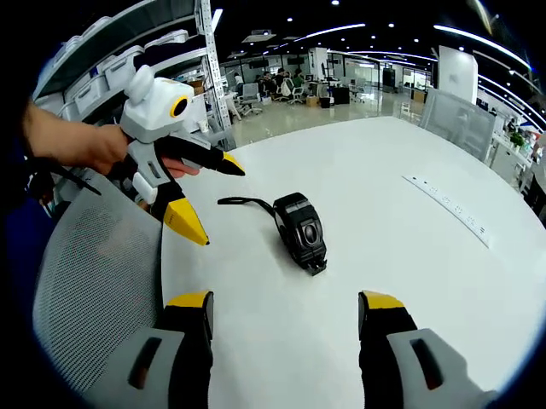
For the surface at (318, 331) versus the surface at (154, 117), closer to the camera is the surface at (154, 117).
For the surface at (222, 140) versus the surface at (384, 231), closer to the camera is the surface at (384, 231).
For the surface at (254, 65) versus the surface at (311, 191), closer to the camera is the surface at (311, 191).
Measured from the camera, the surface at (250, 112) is 410.9 cm away.
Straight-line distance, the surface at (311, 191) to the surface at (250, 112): 451.0 cm.
